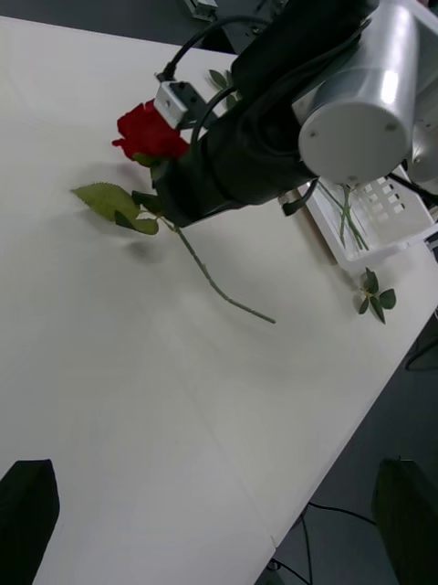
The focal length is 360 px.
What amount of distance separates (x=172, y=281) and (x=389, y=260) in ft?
1.930

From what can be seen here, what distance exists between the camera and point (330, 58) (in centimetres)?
22.5

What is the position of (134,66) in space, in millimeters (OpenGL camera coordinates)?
(-132, 364, -570)

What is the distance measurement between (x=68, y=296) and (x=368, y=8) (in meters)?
0.338

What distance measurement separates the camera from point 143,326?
40.4 centimetres

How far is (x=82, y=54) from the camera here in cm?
51.4

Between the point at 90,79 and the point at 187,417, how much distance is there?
1.570 feet

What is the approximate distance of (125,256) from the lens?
0.426m

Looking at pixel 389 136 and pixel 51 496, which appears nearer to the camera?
pixel 51 496

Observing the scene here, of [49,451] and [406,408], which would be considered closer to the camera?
[49,451]

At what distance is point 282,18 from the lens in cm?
22.7

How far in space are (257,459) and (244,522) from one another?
6.7 centimetres

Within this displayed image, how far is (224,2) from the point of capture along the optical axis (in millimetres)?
2525

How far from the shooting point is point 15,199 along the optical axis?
37.7 cm

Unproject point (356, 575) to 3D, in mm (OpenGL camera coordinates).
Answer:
(570, -1157, -1448)

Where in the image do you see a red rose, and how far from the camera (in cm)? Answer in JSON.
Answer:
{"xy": [146, 133], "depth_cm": 38.2}

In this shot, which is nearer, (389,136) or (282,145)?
(389,136)

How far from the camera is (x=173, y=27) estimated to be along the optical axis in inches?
81.98
